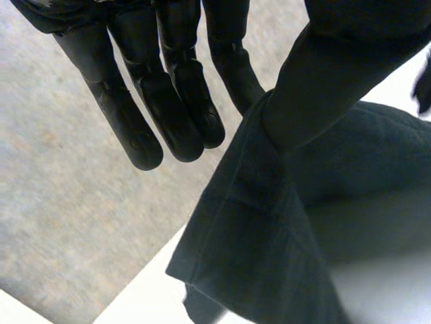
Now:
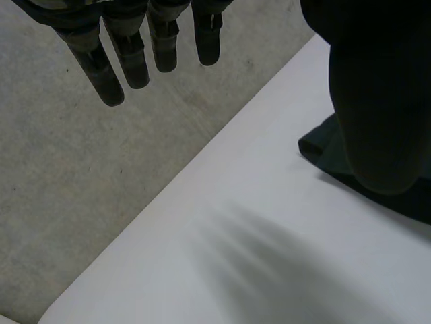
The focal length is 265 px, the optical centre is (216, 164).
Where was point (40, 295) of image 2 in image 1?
[86, 312]
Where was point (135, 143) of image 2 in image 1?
[163, 186]
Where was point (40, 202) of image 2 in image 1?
[89, 236]
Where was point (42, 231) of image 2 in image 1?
[90, 259]
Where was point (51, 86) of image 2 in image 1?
[100, 146]
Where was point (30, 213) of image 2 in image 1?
[82, 244]
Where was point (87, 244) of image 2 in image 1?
[123, 270]
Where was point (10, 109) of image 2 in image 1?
[71, 165]
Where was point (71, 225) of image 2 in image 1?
[112, 254]
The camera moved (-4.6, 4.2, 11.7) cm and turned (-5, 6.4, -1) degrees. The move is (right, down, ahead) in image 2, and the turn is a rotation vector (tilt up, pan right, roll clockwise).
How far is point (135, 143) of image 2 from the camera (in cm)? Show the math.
Same point in image 1: (163, 186)
Lens distortion: small
Corrected for the turn = (163, 186) rotated by (5, -6.4, 1) degrees = (131, 162)
Parallax in y = 162 - 143 = 19 px
Pixels from centre = 162 - 164 = -2 px
Depth = (focal length * move down - pixels from centre * move ahead) / parallax = (265 * 4.2 - (-2) * 11.7) / 19 = (1113 - (-23.4)) / 19 = 1136.4 / 19 = 59.8 cm
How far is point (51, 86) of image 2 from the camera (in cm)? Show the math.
Same point in image 1: (100, 146)
Lens distortion: small
Corrected for the turn = (100, 146) rotated by (5, -6.4, 1) degrees = (62, 118)
Parallax in y = 118 - 86 = 32 px
Pixels from centre = 118 - 164 = -46 px
Depth = (focal length * move down - pixels from centre * move ahead) / parallax = (265 * 4.2 - (-46) * 11.7) / 32 = (1113 - (-538.2)) / 32 = 1651.2 / 32 = 51.6 cm
